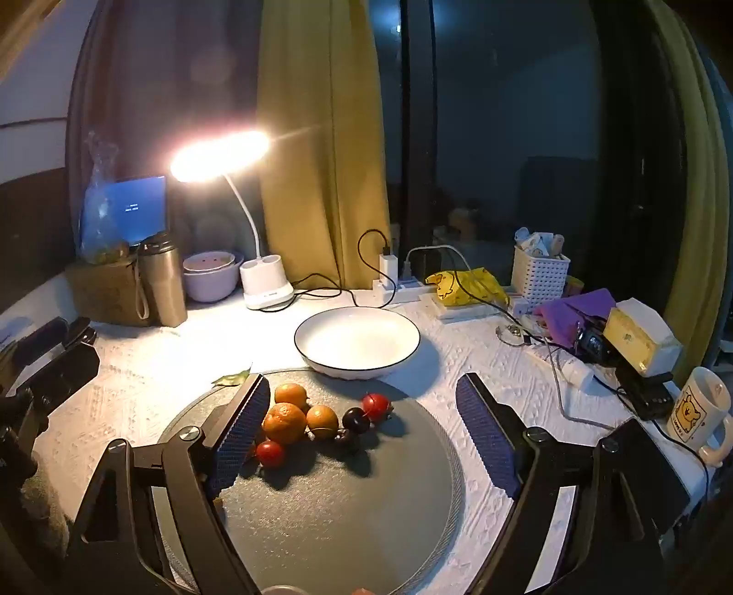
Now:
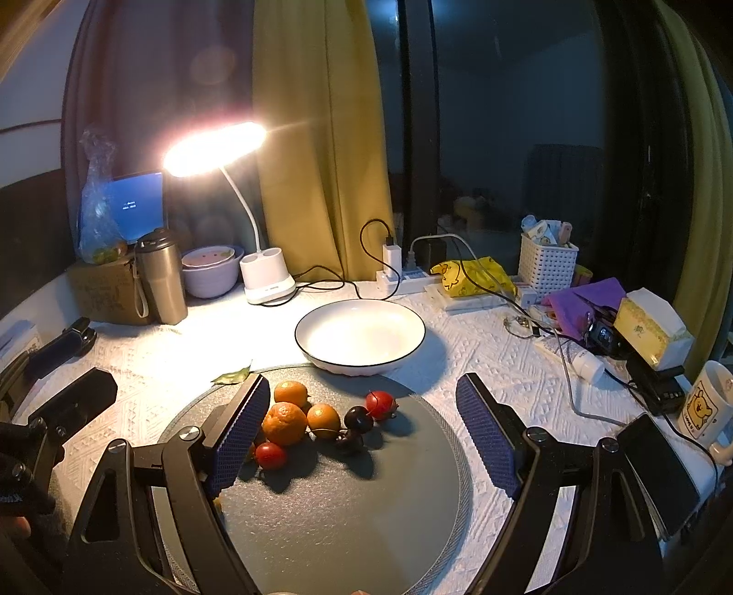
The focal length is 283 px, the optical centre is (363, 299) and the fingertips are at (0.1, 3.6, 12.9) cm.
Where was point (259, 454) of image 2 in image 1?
[260, 452]
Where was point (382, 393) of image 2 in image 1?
[378, 396]
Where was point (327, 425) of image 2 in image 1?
[326, 424]
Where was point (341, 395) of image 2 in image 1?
[339, 398]
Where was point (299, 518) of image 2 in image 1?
[298, 514]
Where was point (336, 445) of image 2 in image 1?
[334, 444]
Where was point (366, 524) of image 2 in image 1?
[363, 521]
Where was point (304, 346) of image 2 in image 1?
[303, 350]
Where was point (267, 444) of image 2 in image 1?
[267, 443]
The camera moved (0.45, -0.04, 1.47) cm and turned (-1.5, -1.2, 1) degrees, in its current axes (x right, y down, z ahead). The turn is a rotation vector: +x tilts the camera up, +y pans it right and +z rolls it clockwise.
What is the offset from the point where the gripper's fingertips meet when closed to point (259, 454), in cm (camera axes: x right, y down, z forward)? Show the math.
Match in image 1: (260, 452)
Lens distortion: large, but it has little effect on this depth
Corrected for the turn = (260, 452) rotated by (1.5, 1.2, -1) degrees = (271, 443)
Parallax in x = 271 − 259 = 12 px
Pixels from centre = 271 − 363 = -92 px
Depth = (focal length × move right − pixels from centre × move ahead) / parallax = (283 × 0.45 − (-92) × 1.47) / 12 = (127.35 − (-135.24)) / 12 = 262.59 / 12 = 21.9 cm
Right of the camera ≈ -9.5 cm
Down from the camera ≈ 14.3 cm
From the fingertips = (right, down, depth) − fingertips = (-9.5, 14.3, 21.9) − (0.1, 3.6, 12.9) = (-9.6, 10.7, 9.0) cm
Between the fingers? no
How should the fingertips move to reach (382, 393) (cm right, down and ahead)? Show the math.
Match in image 1: (378, 396)
Lens distortion: small
Corrected for the turn = (378, 396) rotated by (1.5, 1.2, -1) degrees = (385, 388)
Parallax in y = 388 − 393 = -5 px, too small to triangulate
Estimated depth ≈ 27.6 cm
Right of the camera ≈ 2.0 cm
Down from the camera ≈ 9.5 cm
From the fingertips = (right, down, depth) − fingertips = (2.0, 9.5, 27.6) − (0.1, 3.6, 12.9) = (1.9, 5.9, 14.7) cm
Between the fingers? no
